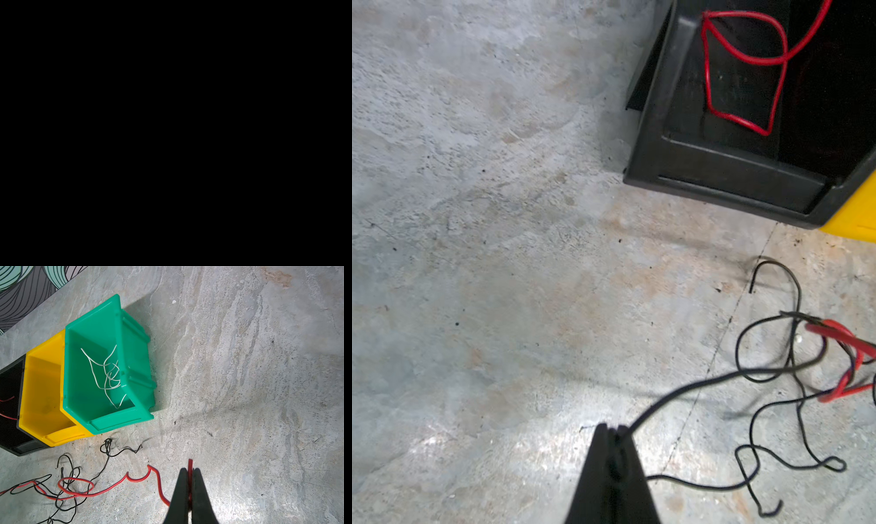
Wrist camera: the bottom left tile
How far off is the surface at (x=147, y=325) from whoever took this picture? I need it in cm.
29.8
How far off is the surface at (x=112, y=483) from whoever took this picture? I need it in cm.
27.8
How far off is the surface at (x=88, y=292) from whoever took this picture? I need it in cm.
41.8
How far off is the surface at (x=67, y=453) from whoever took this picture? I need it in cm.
34.9
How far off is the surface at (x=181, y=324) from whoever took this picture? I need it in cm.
26.0
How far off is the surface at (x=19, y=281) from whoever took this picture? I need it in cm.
51.1
